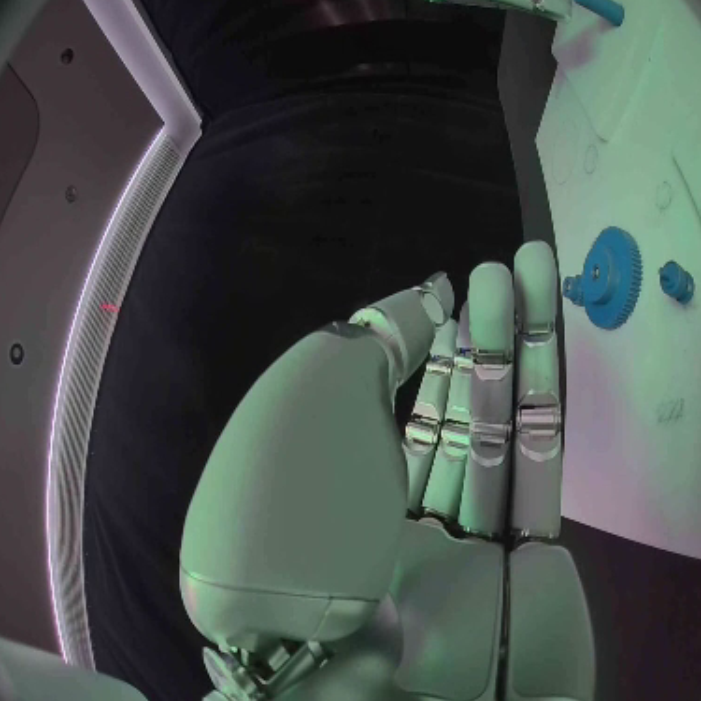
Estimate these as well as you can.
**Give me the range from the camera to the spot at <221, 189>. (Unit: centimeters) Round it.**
94 cm

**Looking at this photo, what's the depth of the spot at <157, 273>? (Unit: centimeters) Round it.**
94 cm

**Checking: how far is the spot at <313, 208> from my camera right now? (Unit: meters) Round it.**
0.80 m

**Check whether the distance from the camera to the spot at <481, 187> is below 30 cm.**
no

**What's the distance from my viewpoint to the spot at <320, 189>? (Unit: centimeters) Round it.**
81 cm

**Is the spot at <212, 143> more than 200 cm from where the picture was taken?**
no

